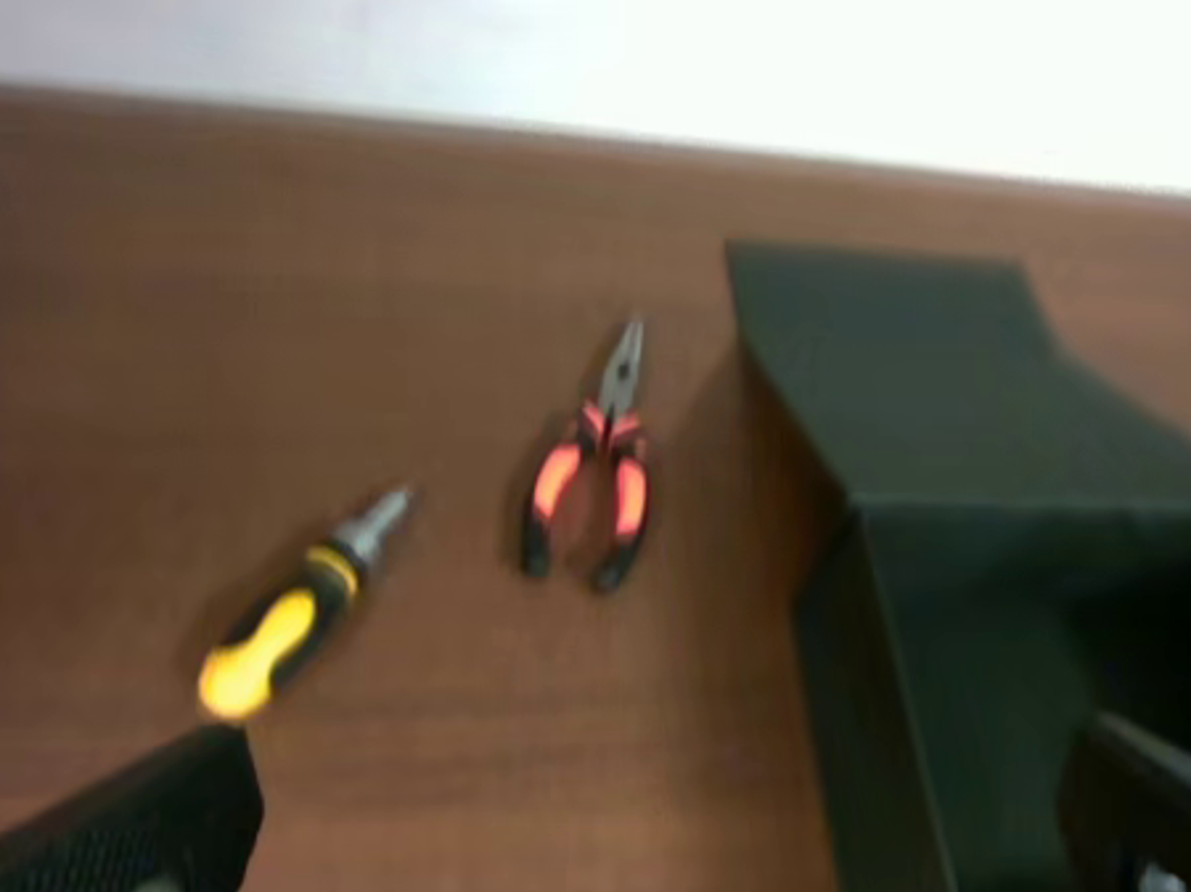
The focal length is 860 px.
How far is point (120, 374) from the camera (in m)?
0.40
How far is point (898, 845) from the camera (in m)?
0.28
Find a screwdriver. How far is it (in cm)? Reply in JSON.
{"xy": [276, 636], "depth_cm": 30.8}
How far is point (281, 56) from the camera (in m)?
0.51
